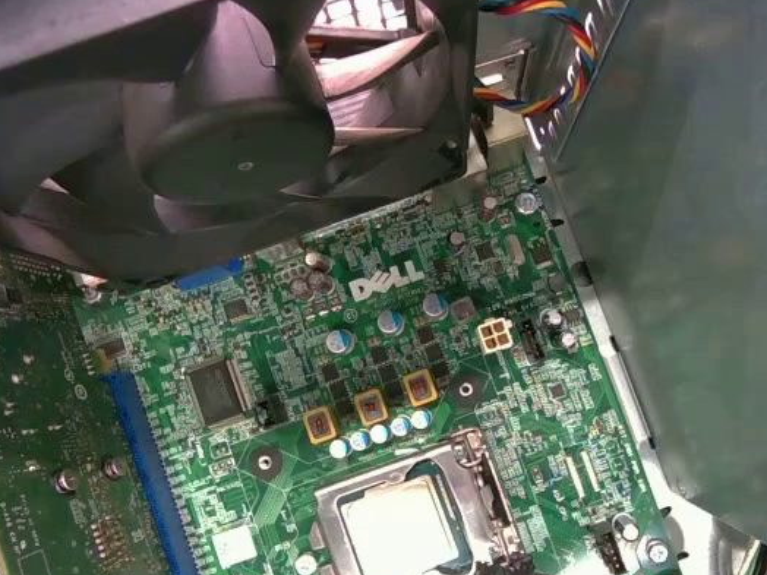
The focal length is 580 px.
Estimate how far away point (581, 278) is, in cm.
21.9
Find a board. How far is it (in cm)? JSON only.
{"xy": [545, 408], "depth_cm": 20.8}
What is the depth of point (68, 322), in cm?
18.4
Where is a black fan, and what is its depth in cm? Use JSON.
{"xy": [174, 141], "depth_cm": 9.8}
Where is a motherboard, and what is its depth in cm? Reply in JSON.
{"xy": [366, 408], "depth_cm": 19.9}
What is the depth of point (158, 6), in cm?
6.5
